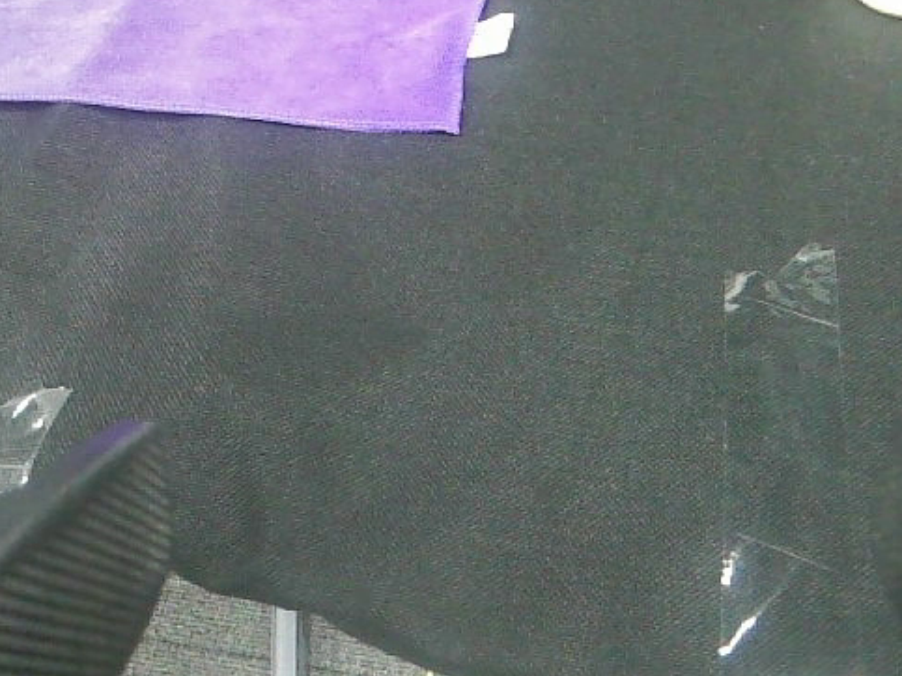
How far should the end effector advance along its axis to be level with the tag? Round it. Reply in plain English.
Answer:
Roughly 14in.
